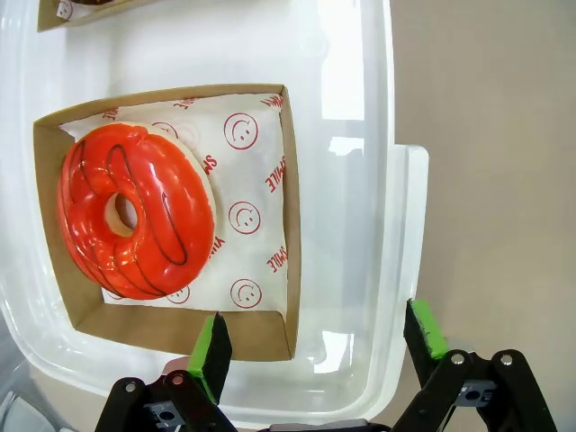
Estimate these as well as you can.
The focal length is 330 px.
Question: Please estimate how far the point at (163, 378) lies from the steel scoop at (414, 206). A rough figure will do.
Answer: I don't see the steel scoop anywhere in the frame.

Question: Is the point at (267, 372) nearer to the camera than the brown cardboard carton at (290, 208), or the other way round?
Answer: That's the brown cardboard carton at (290, 208).

